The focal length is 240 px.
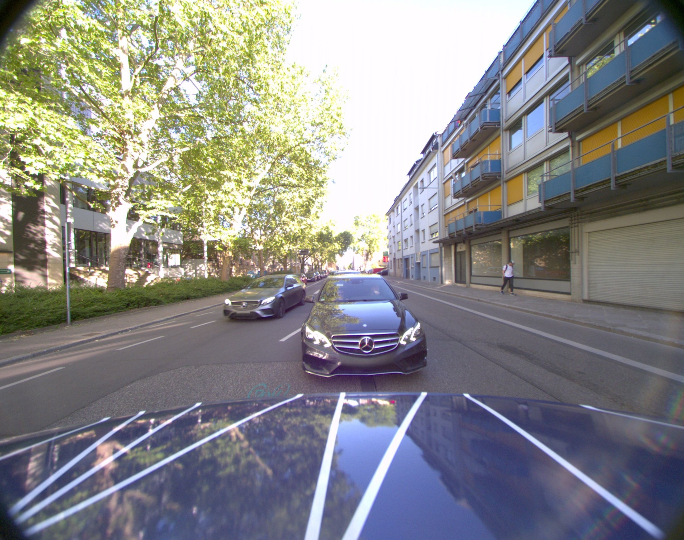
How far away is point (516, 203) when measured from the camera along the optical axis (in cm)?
1217

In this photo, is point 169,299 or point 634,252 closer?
point 634,252

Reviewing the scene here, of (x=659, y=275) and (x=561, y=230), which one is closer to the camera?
(x=659, y=275)

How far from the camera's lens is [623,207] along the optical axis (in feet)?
24.7

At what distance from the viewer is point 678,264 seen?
632 centimetres

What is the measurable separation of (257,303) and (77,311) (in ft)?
20.5

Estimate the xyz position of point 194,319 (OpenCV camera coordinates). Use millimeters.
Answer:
(-5829, 1858, 9424)

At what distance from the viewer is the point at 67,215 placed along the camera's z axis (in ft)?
50.6

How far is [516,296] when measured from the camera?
11963 millimetres

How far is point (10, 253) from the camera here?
39.4 feet

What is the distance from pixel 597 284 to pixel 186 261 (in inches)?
1897

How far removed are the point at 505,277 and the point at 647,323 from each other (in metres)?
5.89

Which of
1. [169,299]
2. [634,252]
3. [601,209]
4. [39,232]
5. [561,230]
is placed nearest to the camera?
[634,252]

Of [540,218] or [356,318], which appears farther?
[540,218]

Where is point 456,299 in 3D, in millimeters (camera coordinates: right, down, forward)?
(6248, 1459, 13272)

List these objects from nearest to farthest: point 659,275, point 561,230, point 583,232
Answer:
point 659,275 → point 583,232 → point 561,230

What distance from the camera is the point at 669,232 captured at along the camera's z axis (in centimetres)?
652

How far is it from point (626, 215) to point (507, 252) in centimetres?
545

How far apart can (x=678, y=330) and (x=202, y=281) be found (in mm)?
20931

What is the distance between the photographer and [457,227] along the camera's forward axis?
15.5m

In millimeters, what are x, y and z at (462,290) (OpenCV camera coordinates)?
(7953, 1201, 16016)

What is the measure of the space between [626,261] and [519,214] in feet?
16.9

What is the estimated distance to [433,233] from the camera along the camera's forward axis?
23.8m
